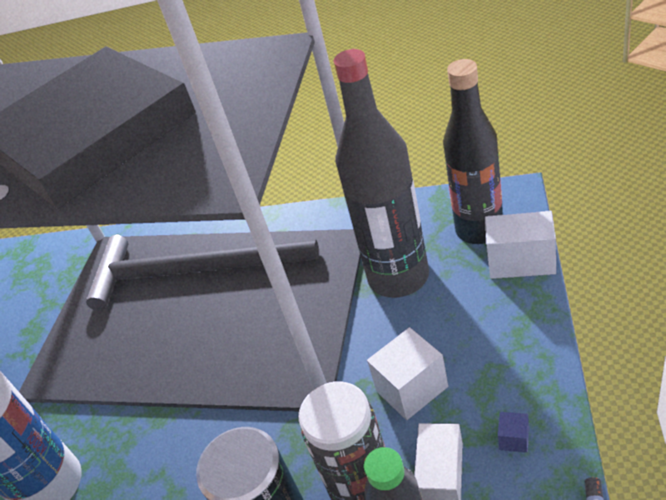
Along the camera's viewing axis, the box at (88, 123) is 685mm out.
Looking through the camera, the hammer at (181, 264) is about 974mm away.
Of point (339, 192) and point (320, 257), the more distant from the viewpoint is point (339, 192).
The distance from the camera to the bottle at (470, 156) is 834mm.
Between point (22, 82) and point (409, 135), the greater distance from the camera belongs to point (409, 135).
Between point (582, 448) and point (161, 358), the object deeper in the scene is point (161, 358).
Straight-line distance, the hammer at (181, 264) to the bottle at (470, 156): 388mm.
